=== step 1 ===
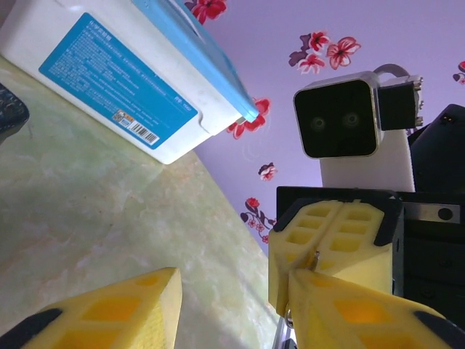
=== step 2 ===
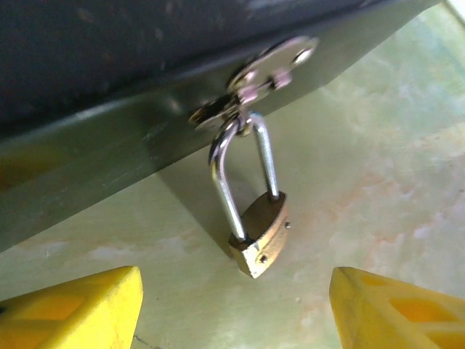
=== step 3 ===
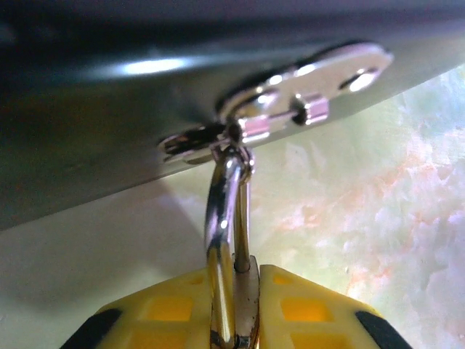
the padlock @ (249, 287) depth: 81 mm
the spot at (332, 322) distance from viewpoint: 61 mm
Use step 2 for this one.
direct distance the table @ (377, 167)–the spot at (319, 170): 47 mm
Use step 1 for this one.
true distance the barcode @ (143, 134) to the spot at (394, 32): 533 mm
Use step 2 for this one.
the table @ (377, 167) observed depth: 176 mm
